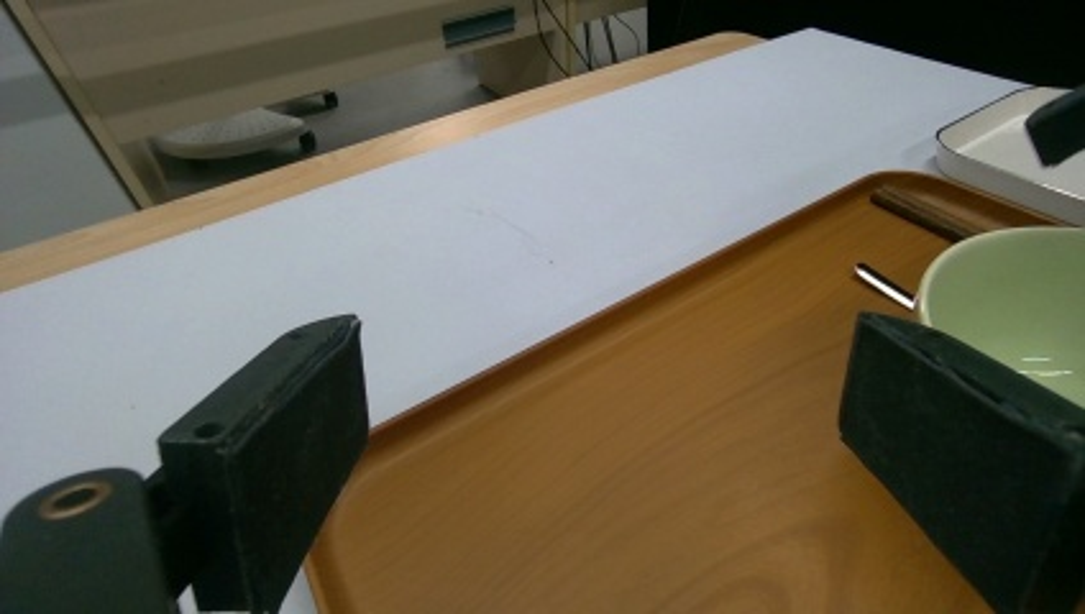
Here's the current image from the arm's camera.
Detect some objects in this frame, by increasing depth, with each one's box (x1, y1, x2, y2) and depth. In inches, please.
- light green bowl: [916, 228, 1085, 407]; 8.0 in
- brown wooden tray: [307, 171, 1049, 614]; 8.4 in
- metal utensil: [855, 264, 916, 310]; 10.6 in

